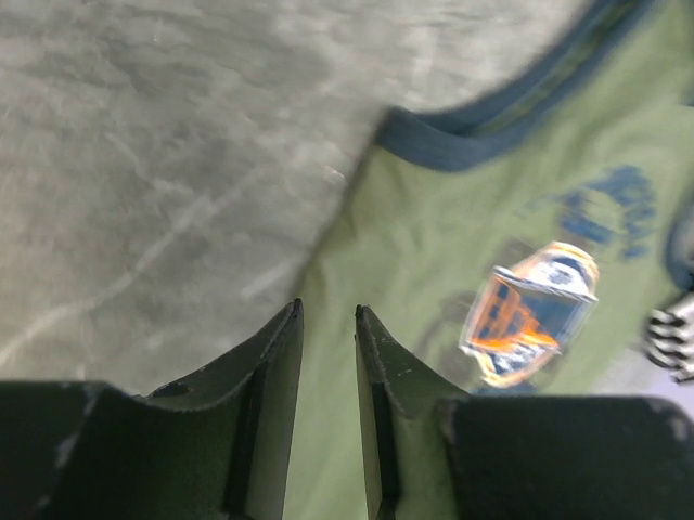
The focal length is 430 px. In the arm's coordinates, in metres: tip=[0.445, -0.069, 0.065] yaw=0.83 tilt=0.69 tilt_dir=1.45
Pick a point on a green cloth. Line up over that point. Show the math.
Green cloth: at (540, 238)
Going straight down, the gripper lands at: (268, 255)
Error right in the image: about 0.203 m
Error up in the image: about -0.042 m (as if seen from straight overhead; perspective puts the point's pixel above the landing spot)
Image right, in the arm's axes = (cos(yaw), sin(yaw)) = (cos(0.83), sin(0.83)) = (0.675, 0.738)
Image up, in the arm's axes = (-sin(yaw), cos(yaw)) = (-0.738, 0.675)
Move = error right * image right + error up * image up = 0.203 * (0.675, 0.738) + (-0.042) * (-0.738, 0.675) = (0.168, 0.121) m
Target = tip + move = (0.445, -0.069) + (0.168, 0.121) = (0.613, 0.052) m
Distance to move = sqrt(0.168^2 + 0.121^2) = 0.207 m
Lined up before moving (within 0.02 m)? 0.207 >= 0.02, so no
